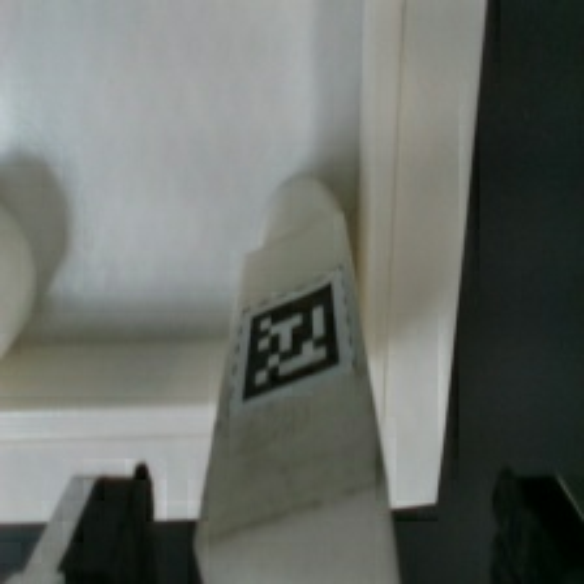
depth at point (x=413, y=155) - 11 cm
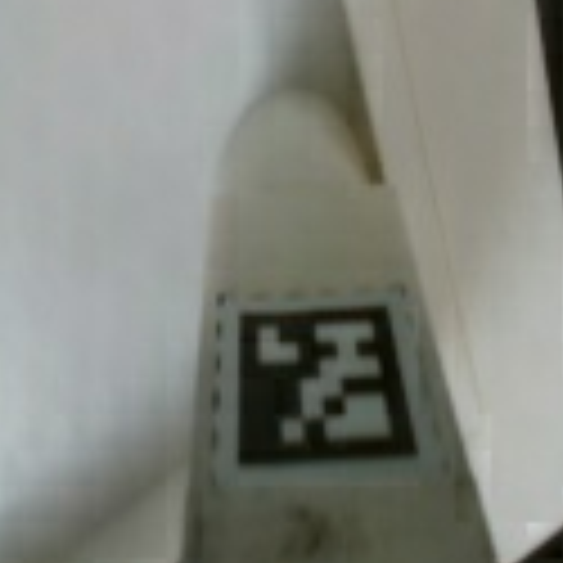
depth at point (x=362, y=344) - 8 cm
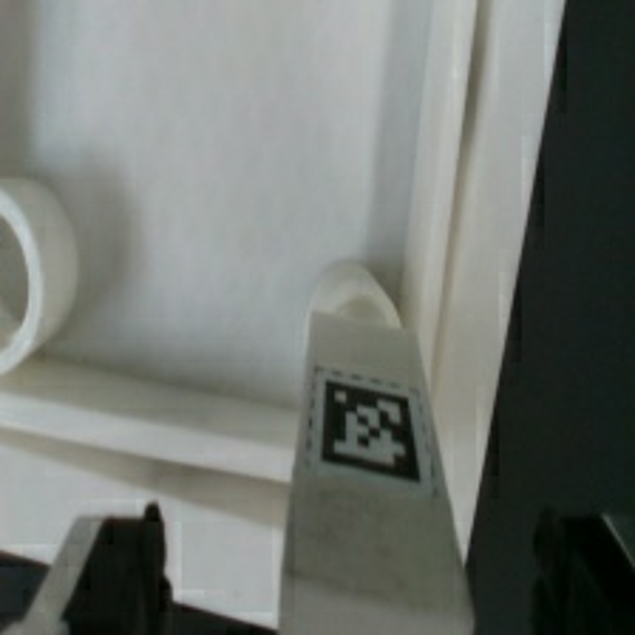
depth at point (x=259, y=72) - 16 cm
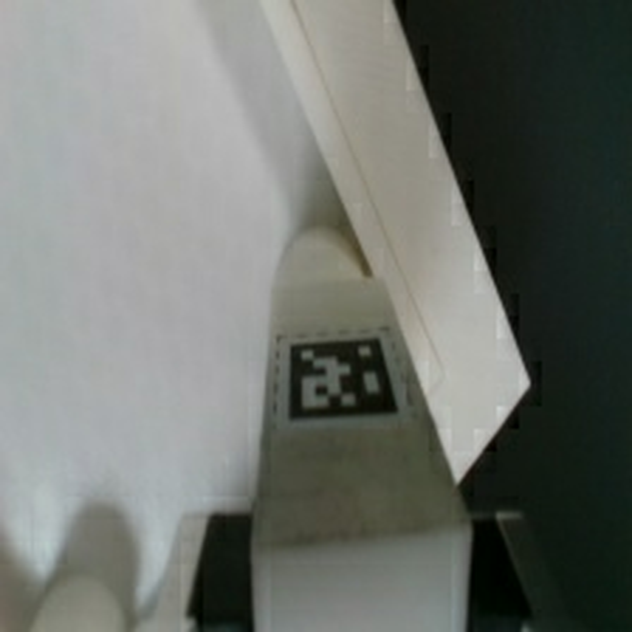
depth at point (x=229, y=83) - 14 cm
